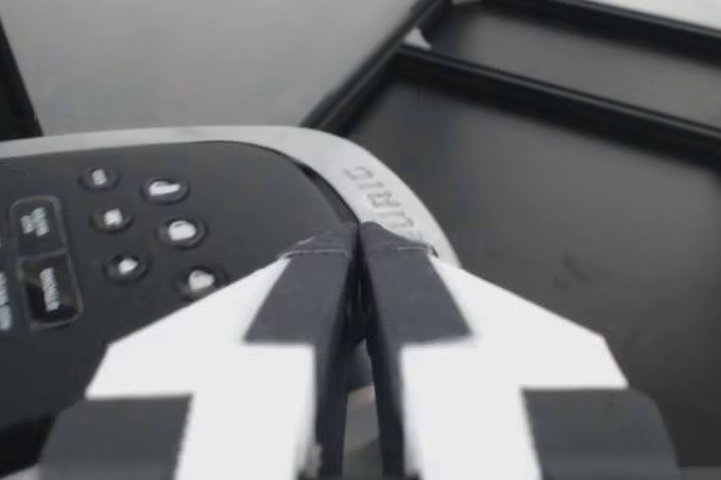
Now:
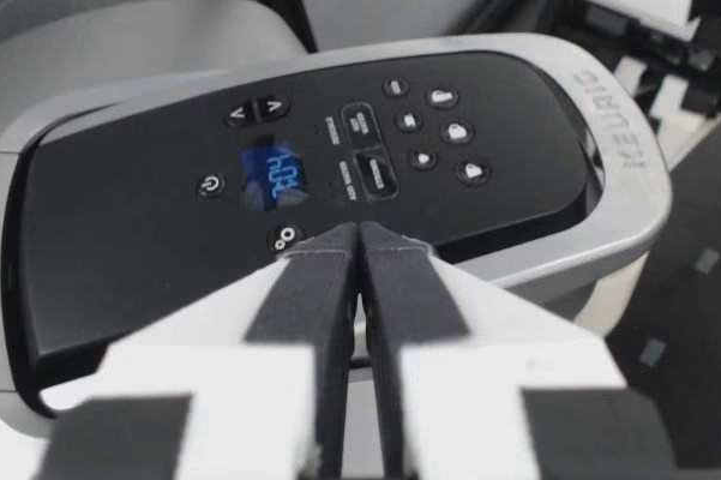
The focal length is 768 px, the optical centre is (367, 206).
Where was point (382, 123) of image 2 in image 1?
[70, 221]
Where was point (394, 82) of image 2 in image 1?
[97, 171]
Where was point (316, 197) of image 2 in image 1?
out of view
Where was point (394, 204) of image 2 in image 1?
[71, 331]
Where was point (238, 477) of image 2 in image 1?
on the gripper
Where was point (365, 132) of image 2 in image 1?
[42, 234]
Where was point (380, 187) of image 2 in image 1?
[52, 308]
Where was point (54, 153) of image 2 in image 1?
out of view
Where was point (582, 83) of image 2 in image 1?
[354, 178]
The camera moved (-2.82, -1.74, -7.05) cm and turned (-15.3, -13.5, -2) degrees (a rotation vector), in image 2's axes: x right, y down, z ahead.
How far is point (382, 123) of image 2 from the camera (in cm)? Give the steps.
Match in image 1: (70, 221)
Lens distortion: small
With the camera's turn undone = (70, 221) rotated by (15.3, 13.5, 2) degrees = (262, 9)
Parallax in x = 262 - 382 = -120 px
Pixels from centre = 262 - 367 = -105 px
Depth = (focal length · move right - pixels from centre · move ahead) / parallax = (768 · (-2.82) - (-105) · (-7.05)) / (-120) = (-2165.76 - 740.25) / (-120) = -2906.01 / (-120) = 24.2 cm
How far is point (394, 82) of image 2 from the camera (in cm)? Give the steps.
Match in image 1: (97, 171)
Lens distortion: small
With the camera's turn undone = (97, 171) rotated by (15.3, 13.5, 2) degrees = (286, -42)
Parallax in y = -42 - 82 = -124 px
Pixels from centre = -42 - 206 = -248 px
Depth = (focal length · move down - pixels from centre · move ahead) / parallax = (768 · (-1.74) - (-248) · (-7.05)) / (-124) = (-1336.32 - 1748.4) / (-124) = -3084.72 / (-124) = 24.9 cm
